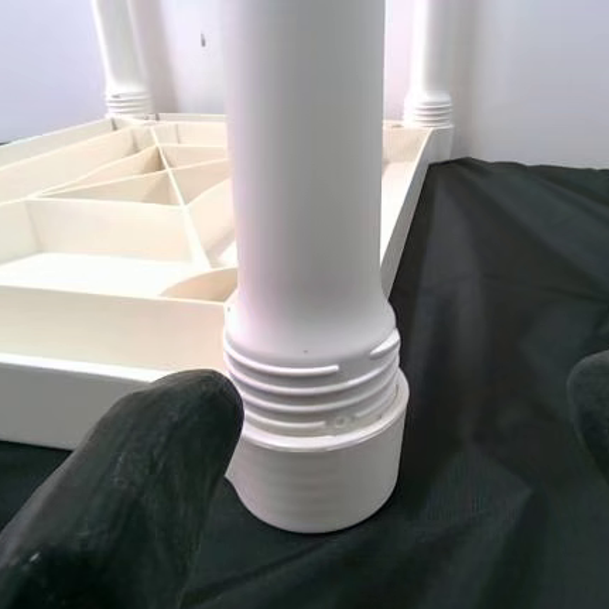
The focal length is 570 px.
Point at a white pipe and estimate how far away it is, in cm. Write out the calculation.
Pixel: (127, 98)
Opposite edges: (102, 60), (139, 54)
Size in the image = √((139 - 102)² + (60 - 54)²) = 37 px
Real size ≈ 3.7 cm
Depth = focal length · real size / size in the image = 570 · 3.7 / 37 = 57.0 cm
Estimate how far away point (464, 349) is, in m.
0.280
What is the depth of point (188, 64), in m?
0.609
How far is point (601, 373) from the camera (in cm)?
9.0
